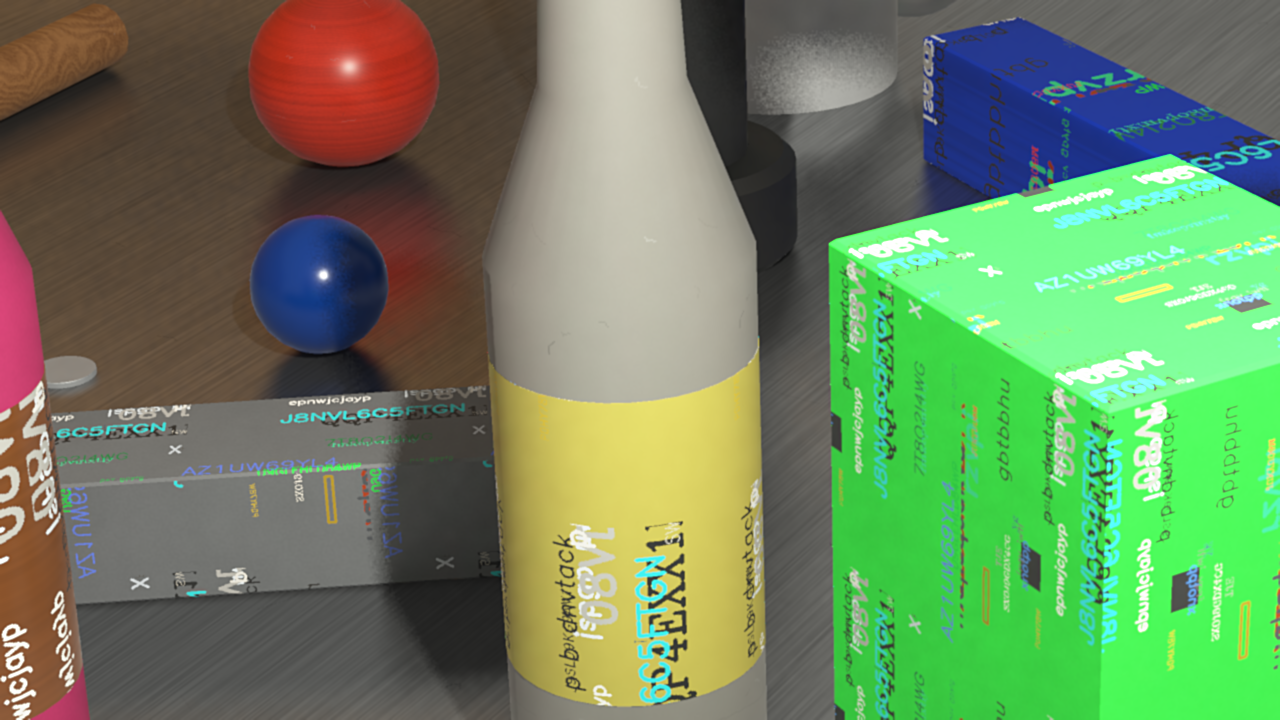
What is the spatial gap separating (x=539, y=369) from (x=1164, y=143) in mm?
371

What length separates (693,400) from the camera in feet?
2.195

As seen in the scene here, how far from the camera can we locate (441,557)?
0.832m

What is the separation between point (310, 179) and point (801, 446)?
10.95 inches

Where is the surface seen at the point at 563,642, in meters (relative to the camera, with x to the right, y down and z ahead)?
(-0.017, 0.063, 0.695)

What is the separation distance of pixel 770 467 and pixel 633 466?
222 millimetres

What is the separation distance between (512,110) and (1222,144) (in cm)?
29.7

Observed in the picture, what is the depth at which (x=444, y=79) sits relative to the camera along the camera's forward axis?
119.8cm

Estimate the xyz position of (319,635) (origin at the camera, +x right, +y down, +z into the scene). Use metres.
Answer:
(-0.083, 0.072, 0.811)

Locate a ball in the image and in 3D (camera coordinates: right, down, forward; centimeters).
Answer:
[319, 284], at (-9.7, -2.3, 94.6)

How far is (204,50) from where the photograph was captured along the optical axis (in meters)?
1.239

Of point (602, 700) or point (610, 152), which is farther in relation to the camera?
point (602, 700)

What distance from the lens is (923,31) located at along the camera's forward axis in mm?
1228

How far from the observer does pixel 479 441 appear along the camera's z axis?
0.830 meters

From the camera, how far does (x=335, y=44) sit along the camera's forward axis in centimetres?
108.0

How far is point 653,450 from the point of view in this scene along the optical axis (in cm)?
67.0

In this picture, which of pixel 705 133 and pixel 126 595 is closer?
pixel 705 133

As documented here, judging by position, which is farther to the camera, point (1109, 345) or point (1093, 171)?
point (1093, 171)
